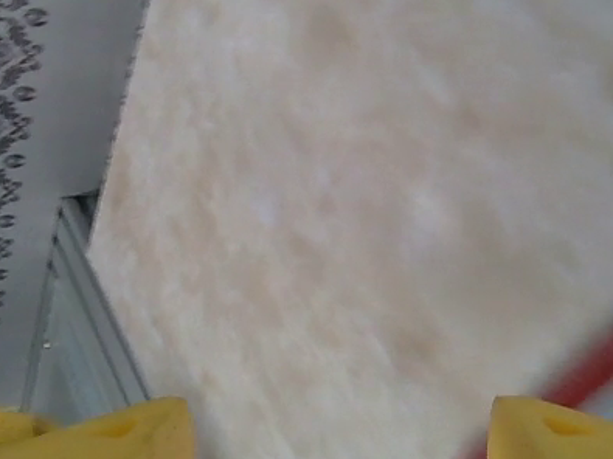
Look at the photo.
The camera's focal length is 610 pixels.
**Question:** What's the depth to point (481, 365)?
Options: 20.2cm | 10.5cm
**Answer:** 20.2cm

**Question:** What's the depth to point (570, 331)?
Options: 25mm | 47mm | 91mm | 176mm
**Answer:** 176mm

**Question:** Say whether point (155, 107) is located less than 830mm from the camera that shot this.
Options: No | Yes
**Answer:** Yes

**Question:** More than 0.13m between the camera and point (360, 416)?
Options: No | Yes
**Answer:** Yes

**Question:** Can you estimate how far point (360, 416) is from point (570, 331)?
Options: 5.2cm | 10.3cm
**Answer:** 10.3cm

